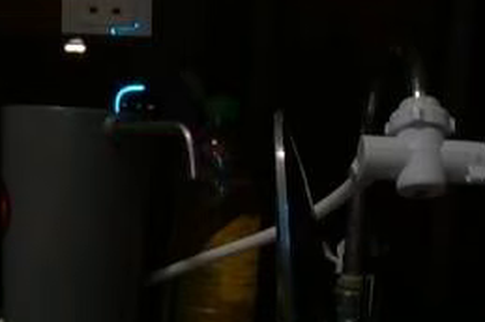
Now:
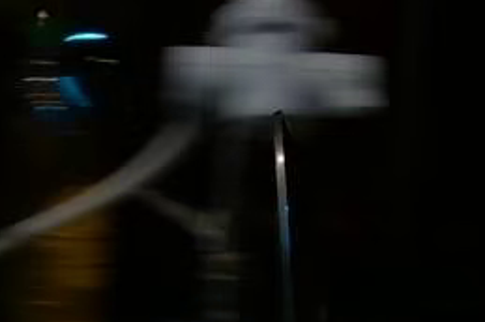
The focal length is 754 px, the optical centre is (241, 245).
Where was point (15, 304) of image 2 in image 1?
[186, 312]
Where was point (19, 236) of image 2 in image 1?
[199, 260]
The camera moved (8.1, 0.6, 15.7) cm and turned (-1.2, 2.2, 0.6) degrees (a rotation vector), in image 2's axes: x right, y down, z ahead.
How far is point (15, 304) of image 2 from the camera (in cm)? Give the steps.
In image 1: (186, 312)
Lens distortion: small
Without the rotation = (186, 312) rotated by (1.2, -2.2, -0.6) degrees = (158, 297)
Disparity in x = 158 - 15 = 143 px
Pixels from centre = 158 - 241 = -83 px
Depth = (focal length * move right - pixels from centre * move ahead) / disparity = (754 * 8.1 - (-83) * 15.7) / 143 = (6107.4 - (-1303.1)) / 143 = 7410.5 / 143 = 51.8 cm
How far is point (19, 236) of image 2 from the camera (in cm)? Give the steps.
In image 1: (199, 260)
Lens distortion: small
Without the rotation = (199, 260) rotated by (1.2, -2.2, -0.6) degrees = (170, 245)
Disparity in x = 170 - 19 = 151 px
Pixels from centre = 170 - 241 = -71 px
Depth = (focal length * move right - pixels from centre * move ahead) / disparity = (754 * 8.1 - (-71) * 15.7) / 151 = (6107.4 - (-1114.7)) / 151 = 7222.1 / 151 = 47.8 cm
